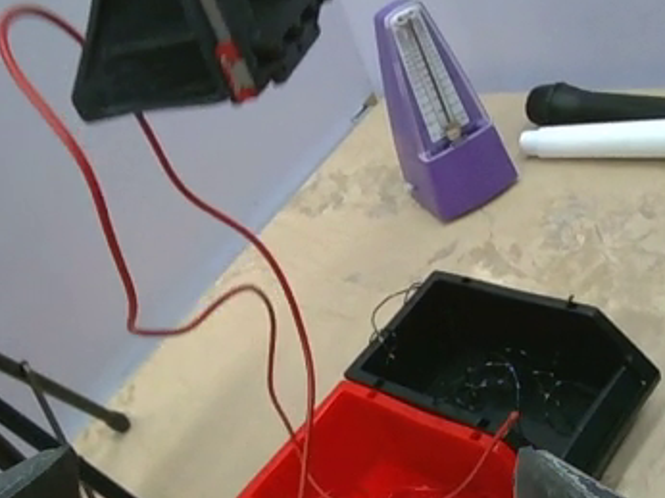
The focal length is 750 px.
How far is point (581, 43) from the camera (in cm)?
83.4
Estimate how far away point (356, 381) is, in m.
0.542
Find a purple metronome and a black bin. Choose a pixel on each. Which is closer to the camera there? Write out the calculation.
Purple metronome: pixel (458, 166), depth ≈ 73.6 cm
Black bin: pixel (473, 352), depth ≈ 61.5 cm
Depths: 61.5 < 73.6
Closer: black bin
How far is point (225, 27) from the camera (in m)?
0.232
